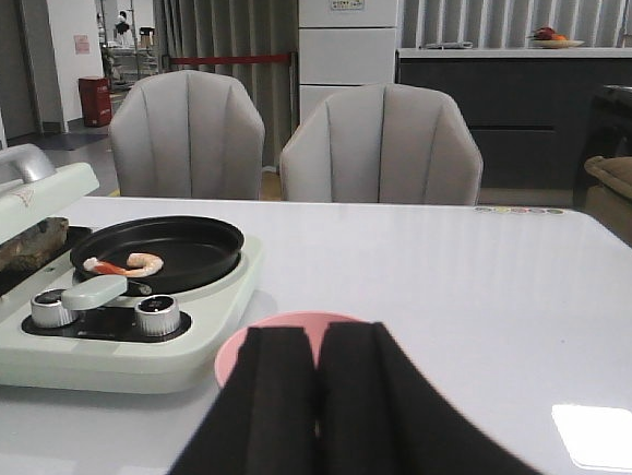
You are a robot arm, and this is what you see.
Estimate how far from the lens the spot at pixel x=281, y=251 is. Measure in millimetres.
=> It's 716 mm away.
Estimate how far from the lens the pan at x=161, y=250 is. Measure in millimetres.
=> It's 571 mm away.
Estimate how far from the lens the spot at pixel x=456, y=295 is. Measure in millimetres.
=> It's 603 mm away.
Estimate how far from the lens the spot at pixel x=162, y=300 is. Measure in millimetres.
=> It's 416 mm away.
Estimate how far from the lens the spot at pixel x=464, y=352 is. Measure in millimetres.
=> It's 497 mm away.
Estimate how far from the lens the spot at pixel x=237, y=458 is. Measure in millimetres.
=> It's 73 mm away.
